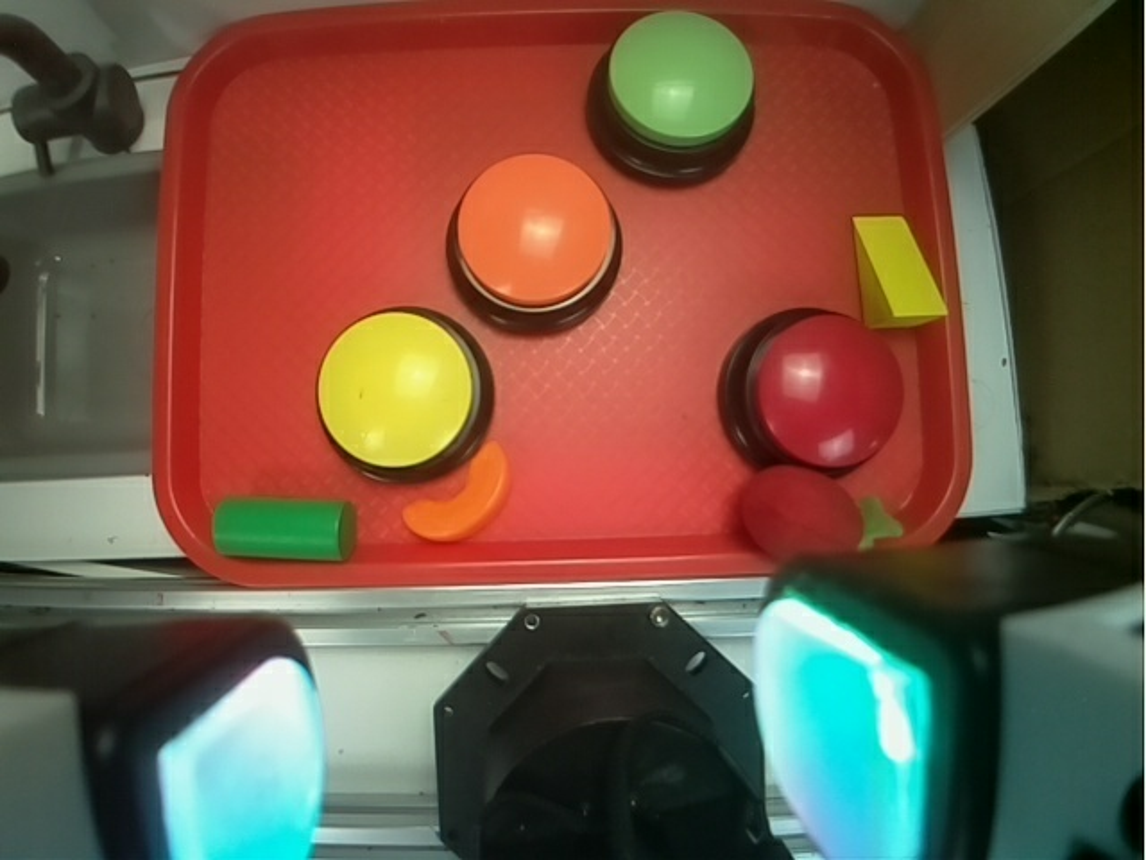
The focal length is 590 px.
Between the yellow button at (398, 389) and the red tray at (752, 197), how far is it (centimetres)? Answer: Approximately 20.6 cm.
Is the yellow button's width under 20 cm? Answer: yes
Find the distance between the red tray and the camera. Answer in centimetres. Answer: It's 30.1 cm away.
